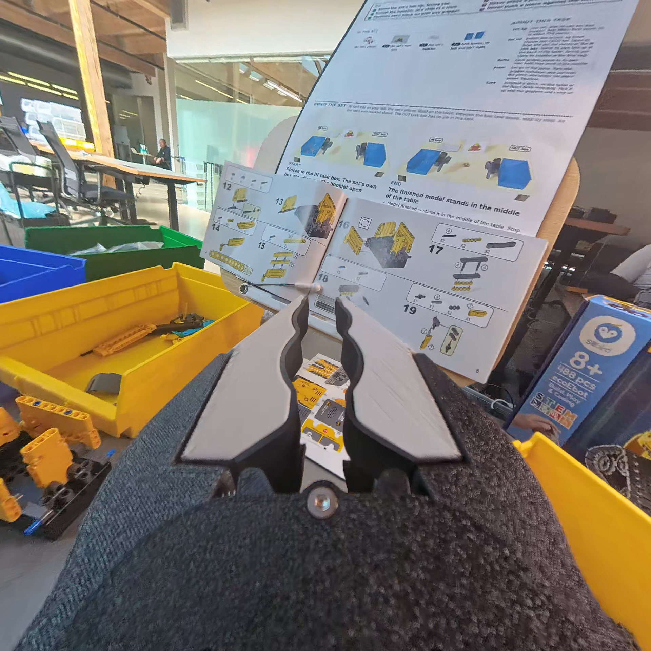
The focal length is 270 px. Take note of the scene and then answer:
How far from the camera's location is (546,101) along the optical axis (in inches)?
9.38

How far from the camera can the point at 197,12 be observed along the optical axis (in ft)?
13.25

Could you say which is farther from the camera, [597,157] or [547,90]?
[597,157]

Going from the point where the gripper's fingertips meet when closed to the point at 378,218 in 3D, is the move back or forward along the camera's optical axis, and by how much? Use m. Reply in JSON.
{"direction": "forward", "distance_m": 0.123}

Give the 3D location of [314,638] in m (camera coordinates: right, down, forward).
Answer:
(-0.002, 0.043, 0.037)

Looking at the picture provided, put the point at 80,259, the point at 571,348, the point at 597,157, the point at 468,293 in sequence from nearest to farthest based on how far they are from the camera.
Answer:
the point at 468,293 < the point at 571,348 < the point at 80,259 < the point at 597,157

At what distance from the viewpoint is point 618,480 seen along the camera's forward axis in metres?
0.32

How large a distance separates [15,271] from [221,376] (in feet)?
2.15

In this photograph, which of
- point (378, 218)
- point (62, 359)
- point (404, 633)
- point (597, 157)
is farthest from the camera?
point (597, 157)

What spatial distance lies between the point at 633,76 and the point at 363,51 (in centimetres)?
399.6

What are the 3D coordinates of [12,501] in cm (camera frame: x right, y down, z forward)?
(-22.6, 12.7, 19.8)

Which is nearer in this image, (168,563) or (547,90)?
(168,563)

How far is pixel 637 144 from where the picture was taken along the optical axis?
2476 millimetres

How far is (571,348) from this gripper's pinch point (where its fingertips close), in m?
0.36

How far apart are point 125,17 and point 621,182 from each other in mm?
7574

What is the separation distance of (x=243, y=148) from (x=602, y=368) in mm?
5629

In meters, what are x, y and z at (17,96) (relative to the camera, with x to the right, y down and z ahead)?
(-5.023, -3.730, 4.454)

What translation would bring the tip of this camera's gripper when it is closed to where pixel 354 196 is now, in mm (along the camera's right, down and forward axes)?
(32, -125, 142)

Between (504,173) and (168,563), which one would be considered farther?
(504,173)

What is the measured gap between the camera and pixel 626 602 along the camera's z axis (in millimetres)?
224

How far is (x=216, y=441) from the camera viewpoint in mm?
66

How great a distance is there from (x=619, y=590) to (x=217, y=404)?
14.64 inches

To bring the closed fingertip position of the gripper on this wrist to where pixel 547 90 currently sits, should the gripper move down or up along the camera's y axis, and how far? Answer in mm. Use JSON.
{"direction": "up", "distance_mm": 193}

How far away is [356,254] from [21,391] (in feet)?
1.30

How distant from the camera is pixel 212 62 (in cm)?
447.1

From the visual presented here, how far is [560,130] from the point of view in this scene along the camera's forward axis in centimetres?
22.9

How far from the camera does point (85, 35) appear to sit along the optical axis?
3.54 metres
